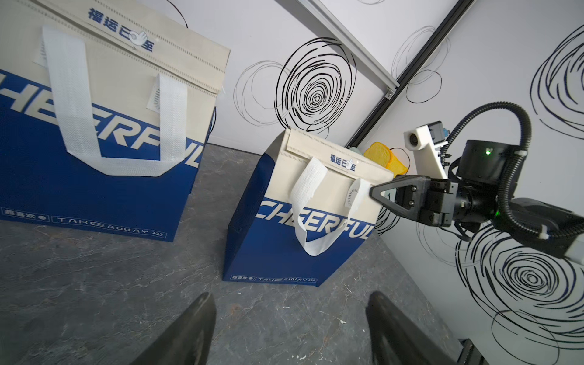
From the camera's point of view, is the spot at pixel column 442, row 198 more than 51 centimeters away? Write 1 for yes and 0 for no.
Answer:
0
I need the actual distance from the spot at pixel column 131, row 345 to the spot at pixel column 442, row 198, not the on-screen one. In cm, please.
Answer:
43 centimeters
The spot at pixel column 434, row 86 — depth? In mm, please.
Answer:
749 millimeters
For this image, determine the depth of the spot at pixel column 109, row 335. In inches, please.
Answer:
9 inches
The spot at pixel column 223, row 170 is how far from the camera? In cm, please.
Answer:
55 centimeters
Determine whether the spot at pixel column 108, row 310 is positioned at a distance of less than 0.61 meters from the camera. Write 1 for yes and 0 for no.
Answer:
1
